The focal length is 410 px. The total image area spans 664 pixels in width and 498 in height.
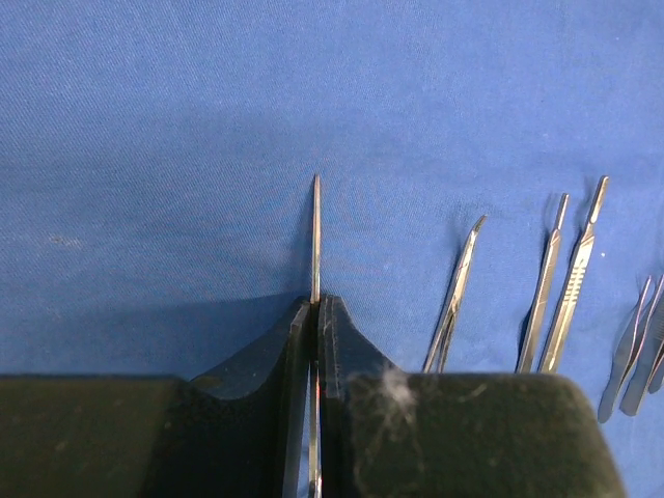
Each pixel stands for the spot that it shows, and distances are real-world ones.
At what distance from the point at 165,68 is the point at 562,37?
166 mm

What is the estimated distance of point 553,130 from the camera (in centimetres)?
18.5

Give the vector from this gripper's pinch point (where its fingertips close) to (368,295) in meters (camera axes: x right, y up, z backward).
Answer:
(0.020, 0.003, -0.010)

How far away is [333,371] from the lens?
7.9 cm

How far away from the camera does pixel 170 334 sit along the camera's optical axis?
13.0cm

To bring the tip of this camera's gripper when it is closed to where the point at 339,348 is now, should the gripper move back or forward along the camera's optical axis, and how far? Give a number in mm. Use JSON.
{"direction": "back", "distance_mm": 56}

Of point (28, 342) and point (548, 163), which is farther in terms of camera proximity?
point (548, 163)

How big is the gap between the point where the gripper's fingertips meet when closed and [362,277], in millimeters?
21

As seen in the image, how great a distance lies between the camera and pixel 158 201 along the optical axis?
0.122m

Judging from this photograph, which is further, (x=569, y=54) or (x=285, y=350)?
(x=569, y=54)

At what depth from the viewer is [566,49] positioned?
179 mm

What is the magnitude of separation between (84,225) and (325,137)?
0.079 m

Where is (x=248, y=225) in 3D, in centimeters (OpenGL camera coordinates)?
(-2.9, 1.0, -13.5)

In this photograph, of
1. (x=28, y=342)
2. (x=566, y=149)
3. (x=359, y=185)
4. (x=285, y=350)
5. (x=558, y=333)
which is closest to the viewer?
(x=285, y=350)

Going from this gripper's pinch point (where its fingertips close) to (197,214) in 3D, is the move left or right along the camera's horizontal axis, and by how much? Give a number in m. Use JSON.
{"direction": "left", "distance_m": 0.036}

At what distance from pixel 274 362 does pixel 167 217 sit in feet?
0.213

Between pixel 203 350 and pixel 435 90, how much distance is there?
12.7cm

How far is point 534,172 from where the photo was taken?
185 millimetres

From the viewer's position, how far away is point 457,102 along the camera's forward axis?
160mm

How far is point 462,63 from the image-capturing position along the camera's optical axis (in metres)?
0.158

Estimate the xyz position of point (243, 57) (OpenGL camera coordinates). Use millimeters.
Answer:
(-28, 61, -124)

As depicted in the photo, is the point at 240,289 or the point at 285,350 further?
the point at 240,289

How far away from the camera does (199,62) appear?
120mm

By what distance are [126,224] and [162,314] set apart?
0.030 metres

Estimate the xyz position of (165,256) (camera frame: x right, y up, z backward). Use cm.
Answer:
(-5.3, -0.1, -12.6)

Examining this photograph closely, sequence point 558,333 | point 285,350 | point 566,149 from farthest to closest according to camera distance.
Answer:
point 558,333
point 566,149
point 285,350

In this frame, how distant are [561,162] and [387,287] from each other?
0.108m
